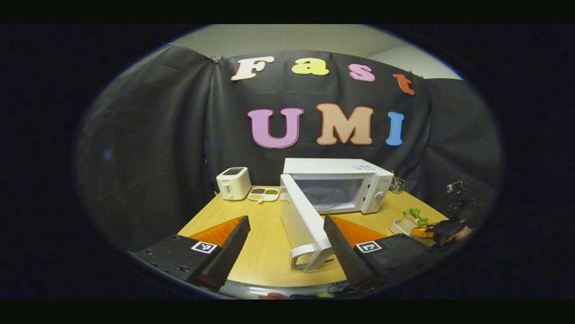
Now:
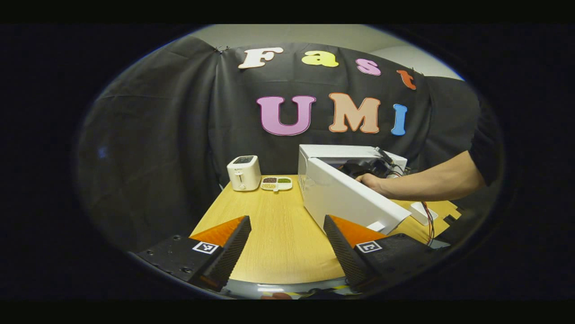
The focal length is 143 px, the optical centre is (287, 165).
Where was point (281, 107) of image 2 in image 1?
[271, 120]
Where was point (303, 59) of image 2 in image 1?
[293, 68]
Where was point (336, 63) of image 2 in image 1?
[326, 70]
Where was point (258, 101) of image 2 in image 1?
[249, 114]
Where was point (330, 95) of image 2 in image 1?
[319, 106]
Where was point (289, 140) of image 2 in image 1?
[279, 152]
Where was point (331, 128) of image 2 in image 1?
[319, 140]
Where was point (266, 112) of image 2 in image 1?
[256, 125]
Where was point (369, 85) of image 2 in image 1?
[362, 93]
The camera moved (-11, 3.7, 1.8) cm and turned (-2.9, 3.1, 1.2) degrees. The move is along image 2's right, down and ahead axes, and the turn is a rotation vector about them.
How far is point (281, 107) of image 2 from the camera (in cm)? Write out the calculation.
Same point in image 1: (271, 120)
Lens distortion: too large to triangulate
Depth by eye ≈ 72.9 cm
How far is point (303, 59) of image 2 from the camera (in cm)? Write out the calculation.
Same point in image 1: (293, 68)
Lens distortion: too large to triangulate
Depth by eye ≈ 60.2 cm
